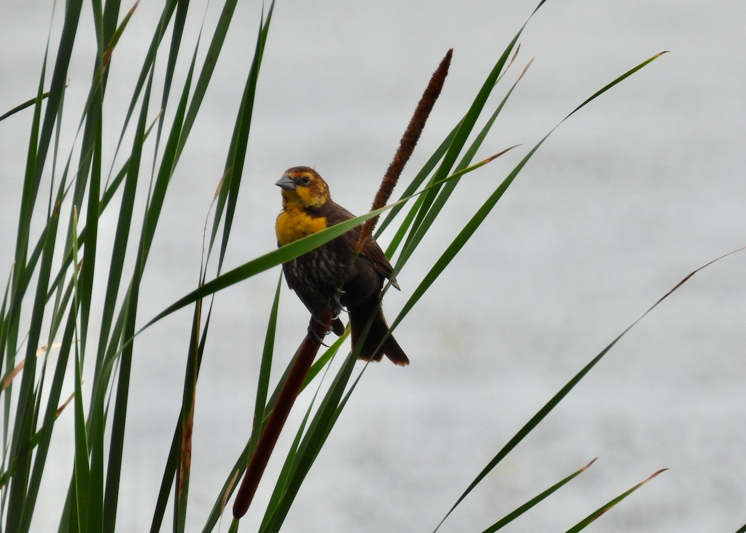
lens-to-cattail stem near (407, 144) distance: 1.181 metres
estimated 3D distance, the tall grass blade near (564, 392) to the cattail stem near (407, 144): 0.288 metres
depth to the tall grass blade near (564, 392): 1.089 metres
distance camera to the curved grass blade near (287, 253): 1.030 metres
